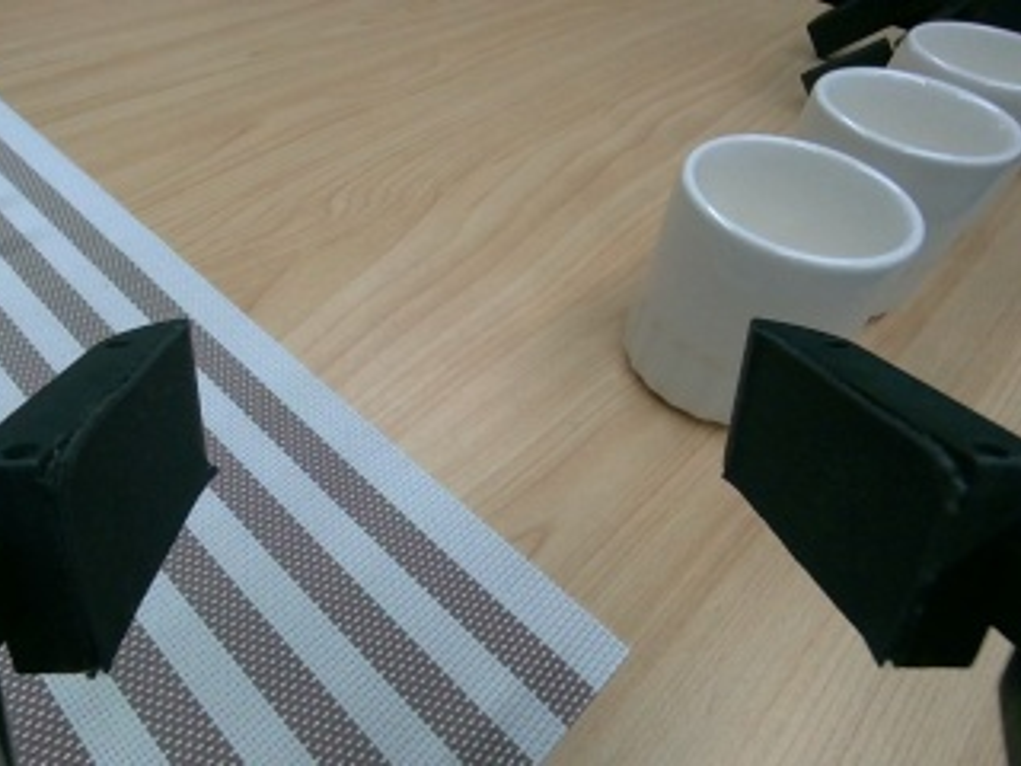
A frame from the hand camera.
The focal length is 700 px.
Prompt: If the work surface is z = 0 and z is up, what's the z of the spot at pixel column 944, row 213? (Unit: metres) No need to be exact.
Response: 0.05m

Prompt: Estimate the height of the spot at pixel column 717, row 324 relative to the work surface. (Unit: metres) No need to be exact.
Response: 0.04m

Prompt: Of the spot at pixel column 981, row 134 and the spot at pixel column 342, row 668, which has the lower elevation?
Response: the spot at pixel column 342, row 668

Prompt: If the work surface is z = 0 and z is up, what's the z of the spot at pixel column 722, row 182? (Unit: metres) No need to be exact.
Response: 0.06m

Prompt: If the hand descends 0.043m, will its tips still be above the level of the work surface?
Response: yes

